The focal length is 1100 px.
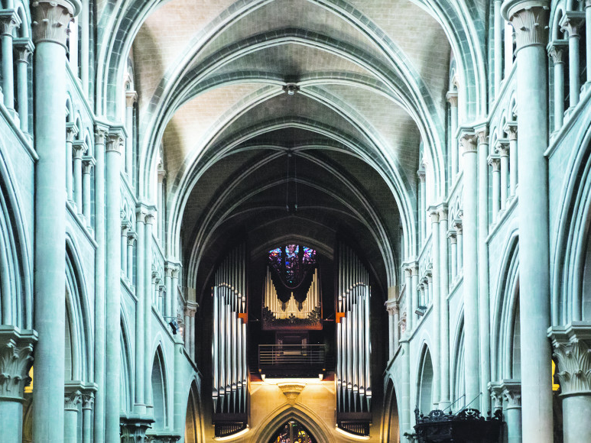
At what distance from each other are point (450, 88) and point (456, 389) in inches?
309

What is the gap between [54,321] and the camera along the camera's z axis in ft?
60.8

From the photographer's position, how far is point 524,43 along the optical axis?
759 inches

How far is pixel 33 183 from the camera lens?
1895 cm

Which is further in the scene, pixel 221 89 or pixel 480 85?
pixel 221 89

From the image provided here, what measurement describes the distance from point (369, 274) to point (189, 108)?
15.0m

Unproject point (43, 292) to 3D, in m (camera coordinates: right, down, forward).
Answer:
(-4.26, 1.19, 18.55)

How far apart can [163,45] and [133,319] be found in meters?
7.30

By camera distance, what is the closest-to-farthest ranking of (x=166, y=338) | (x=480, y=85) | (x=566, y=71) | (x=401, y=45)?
(x=566, y=71), (x=480, y=85), (x=401, y=45), (x=166, y=338)

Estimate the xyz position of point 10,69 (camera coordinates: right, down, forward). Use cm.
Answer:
(-469, -251, 1805)

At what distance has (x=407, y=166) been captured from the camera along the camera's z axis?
35511 mm

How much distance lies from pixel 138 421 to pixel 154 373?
20.2ft

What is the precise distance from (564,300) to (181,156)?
19.8 meters

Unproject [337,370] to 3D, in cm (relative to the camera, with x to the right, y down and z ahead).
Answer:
(172, 610, 4507)

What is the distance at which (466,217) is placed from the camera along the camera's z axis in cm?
2525

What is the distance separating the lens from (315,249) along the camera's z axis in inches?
1900

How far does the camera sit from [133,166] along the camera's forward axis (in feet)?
97.4

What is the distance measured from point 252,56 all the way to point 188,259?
11.4 m

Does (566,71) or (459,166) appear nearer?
(566,71)

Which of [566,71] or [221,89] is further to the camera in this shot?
[221,89]

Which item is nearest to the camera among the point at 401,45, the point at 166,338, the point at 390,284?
the point at 401,45

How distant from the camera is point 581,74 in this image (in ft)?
59.4

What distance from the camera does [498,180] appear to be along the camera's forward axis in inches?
912
